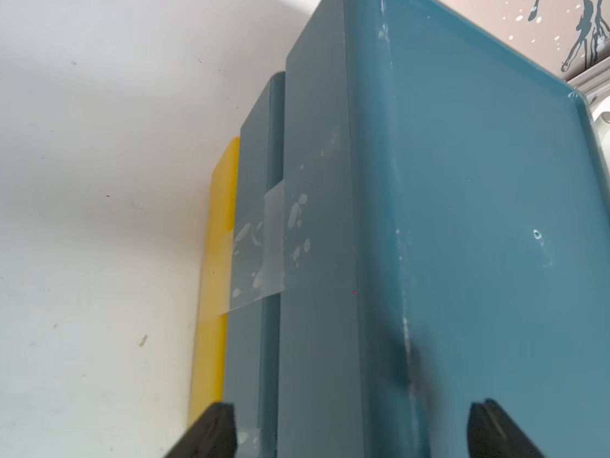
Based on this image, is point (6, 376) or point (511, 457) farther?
point (6, 376)

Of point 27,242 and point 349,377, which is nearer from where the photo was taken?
point 349,377

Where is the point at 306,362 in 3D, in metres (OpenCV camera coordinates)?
(0.002, 0.042, 0.128)

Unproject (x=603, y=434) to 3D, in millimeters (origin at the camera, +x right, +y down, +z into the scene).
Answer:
(117, 75, 133)

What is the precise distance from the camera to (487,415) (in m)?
0.08

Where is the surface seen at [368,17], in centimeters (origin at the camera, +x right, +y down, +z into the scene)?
(2.5, -7.5, 13.3)

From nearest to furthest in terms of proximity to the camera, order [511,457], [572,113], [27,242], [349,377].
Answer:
[511,457]
[349,377]
[572,113]
[27,242]

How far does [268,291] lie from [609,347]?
15.6 centimetres

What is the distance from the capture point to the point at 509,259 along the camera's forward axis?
0.14 metres

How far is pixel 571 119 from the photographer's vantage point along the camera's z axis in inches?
7.93

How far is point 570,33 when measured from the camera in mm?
611

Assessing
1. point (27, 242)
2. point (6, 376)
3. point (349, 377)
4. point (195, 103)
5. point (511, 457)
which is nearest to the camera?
point (511, 457)

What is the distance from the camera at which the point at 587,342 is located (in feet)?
0.48

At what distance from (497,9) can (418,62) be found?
58.8cm

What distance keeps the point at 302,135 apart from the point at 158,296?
188 mm

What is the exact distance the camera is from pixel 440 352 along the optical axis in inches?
4.18

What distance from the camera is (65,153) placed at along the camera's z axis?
28.9 centimetres

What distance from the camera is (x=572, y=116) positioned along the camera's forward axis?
203mm

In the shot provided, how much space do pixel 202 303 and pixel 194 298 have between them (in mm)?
19

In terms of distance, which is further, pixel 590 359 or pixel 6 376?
pixel 6 376

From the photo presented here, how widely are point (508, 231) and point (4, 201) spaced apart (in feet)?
0.99

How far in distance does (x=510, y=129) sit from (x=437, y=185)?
0.07m

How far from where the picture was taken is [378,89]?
0.12 meters
